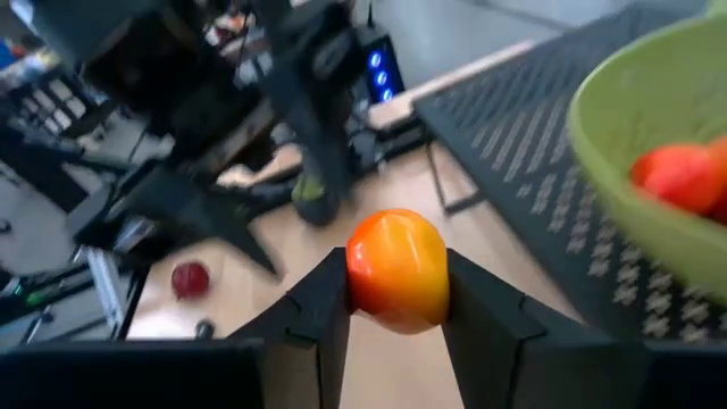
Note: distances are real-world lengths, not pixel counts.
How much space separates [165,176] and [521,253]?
0.326m

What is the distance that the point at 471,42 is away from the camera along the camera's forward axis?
279.3 cm

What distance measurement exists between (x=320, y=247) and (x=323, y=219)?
37 mm

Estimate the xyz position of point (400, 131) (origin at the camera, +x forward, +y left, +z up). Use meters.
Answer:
(0.582, -0.061, 0.113)

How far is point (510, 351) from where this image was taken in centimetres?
6.2

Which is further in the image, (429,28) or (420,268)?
(429,28)

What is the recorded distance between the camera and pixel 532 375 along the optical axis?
0.056m

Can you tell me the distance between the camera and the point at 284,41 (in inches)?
7.07

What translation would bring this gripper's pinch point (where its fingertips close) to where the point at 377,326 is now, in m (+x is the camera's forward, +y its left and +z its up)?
(0.256, -0.006, -0.104)

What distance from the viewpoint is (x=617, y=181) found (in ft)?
0.378

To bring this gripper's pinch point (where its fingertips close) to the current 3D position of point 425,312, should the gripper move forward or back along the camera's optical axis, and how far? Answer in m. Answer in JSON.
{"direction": "back", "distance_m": 0.022}

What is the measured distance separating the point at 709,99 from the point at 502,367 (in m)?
0.195

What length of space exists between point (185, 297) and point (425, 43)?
311.3 cm

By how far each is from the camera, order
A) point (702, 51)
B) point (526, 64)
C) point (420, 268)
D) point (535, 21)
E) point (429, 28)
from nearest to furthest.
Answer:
point (420, 268), point (702, 51), point (526, 64), point (535, 21), point (429, 28)

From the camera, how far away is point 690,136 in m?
0.179

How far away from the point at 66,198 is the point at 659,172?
0.619 meters

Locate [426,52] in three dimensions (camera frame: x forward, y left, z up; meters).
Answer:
(2.957, -0.523, 1.207)

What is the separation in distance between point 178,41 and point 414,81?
2642mm

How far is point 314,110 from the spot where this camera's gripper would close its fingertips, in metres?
0.099

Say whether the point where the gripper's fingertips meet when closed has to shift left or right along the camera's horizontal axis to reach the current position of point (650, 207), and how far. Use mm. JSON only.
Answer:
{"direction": "right", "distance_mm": 73}

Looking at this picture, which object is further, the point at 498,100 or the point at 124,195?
the point at 498,100

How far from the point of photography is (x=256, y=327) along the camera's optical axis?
0.062m

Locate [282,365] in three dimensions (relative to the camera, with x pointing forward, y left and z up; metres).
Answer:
(0.043, 0.009, -0.019)

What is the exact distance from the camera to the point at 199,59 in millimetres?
184

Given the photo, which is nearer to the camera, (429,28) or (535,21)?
(535,21)

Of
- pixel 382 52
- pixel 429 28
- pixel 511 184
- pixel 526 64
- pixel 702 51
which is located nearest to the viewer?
pixel 702 51

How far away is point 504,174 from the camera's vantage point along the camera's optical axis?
0.238m
